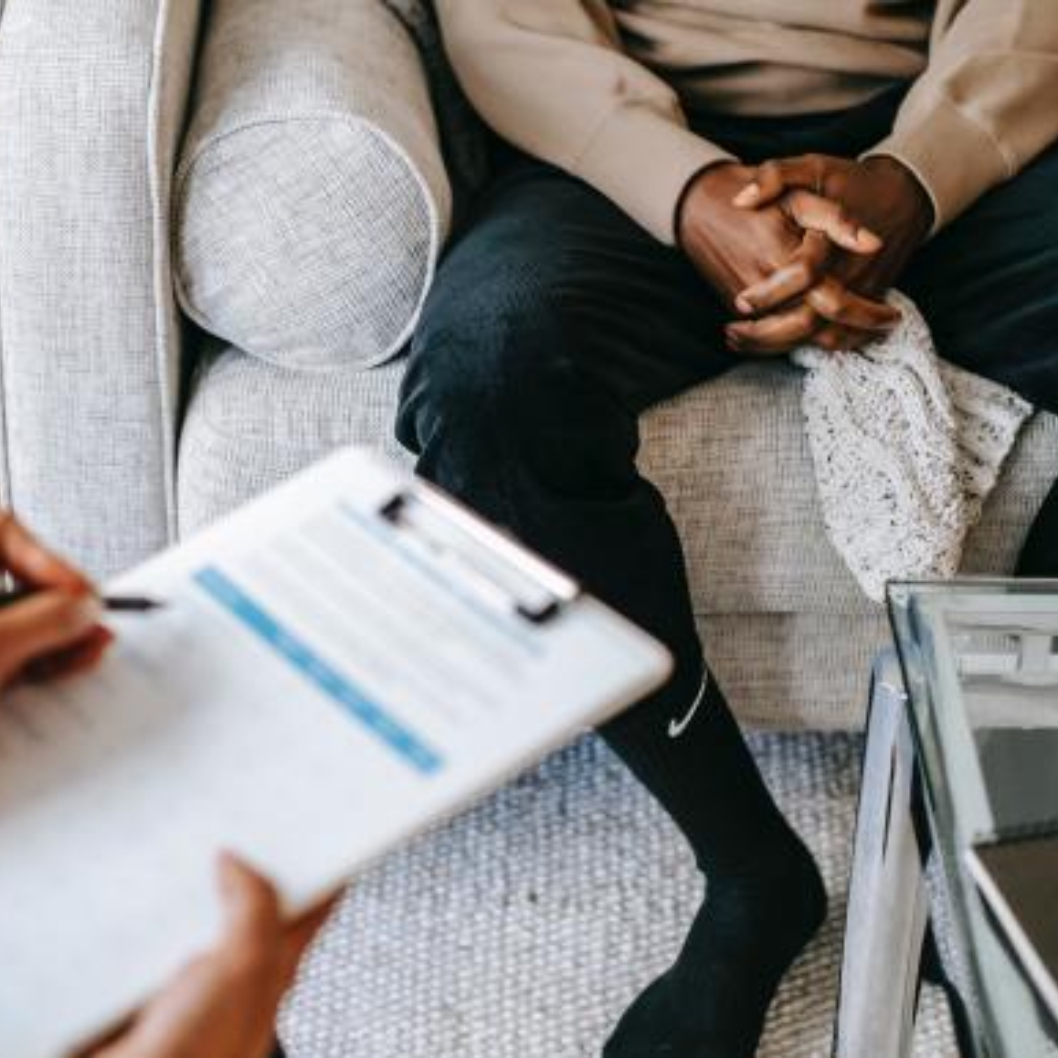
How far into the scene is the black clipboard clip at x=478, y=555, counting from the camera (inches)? 63.7
